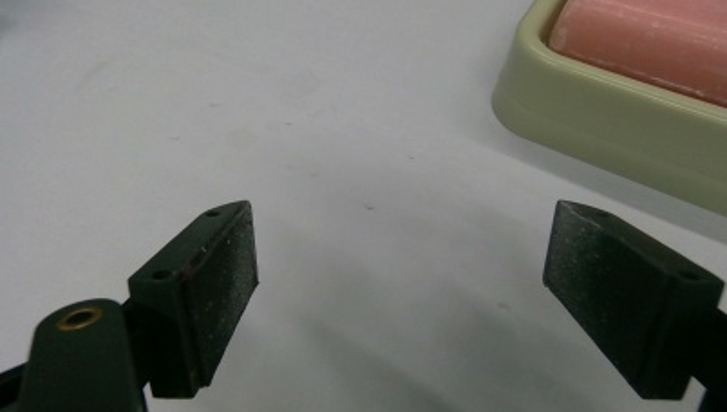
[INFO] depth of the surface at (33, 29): 8.4 inches
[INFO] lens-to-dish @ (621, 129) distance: 5.0 inches
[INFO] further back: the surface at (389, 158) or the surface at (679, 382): the surface at (389, 158)
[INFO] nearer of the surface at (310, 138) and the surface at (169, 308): the surface at (169, 308)
